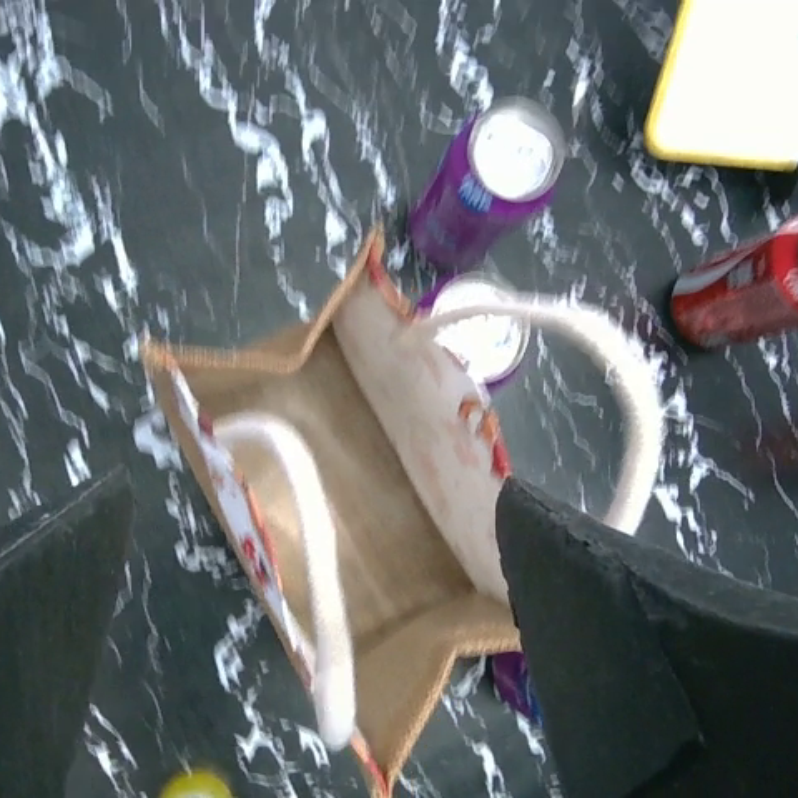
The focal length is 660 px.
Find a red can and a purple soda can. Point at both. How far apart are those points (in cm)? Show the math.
Red can: at (793, 278), depth ≈ 37.4 cm
Purple soda can: at (494, 178), depth ≈ 35.3 cm
Offset across the image ≈ 18.7 cm
Depth offset = 37.4 - 35.3 = 2.1 cm
Straight-line distance = √(offset across the image² + depth offset²) = √(18.7² + 2.1²) = 18.8 cm
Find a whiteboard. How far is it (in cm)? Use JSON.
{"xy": [760, 78], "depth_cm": 45.0}
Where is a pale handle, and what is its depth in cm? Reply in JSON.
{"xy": [587, 325], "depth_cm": 20.8}
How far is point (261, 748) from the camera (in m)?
0.406
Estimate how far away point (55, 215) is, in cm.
43.3
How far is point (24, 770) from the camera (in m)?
0.096
